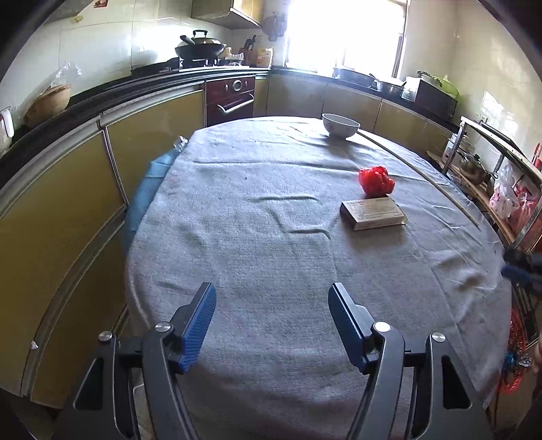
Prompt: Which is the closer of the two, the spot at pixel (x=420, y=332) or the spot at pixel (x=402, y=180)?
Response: the spot at pixel (x=420, y=332)

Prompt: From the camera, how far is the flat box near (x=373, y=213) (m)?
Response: 0.274 m

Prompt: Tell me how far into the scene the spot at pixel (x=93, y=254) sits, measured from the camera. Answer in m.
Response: 0.319 m

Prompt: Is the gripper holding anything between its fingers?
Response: No, there is nothing between the gripper's fingers.

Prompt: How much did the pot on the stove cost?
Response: The photo can't show what the pot cost.

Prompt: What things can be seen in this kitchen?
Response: Cloth-covered table, red crumpled item, flat box, bowl, long thin stick, pot, cabinets, oven, window, shelf rack, plastic bags, gripper fingers.

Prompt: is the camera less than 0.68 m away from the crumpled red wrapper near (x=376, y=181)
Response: yes

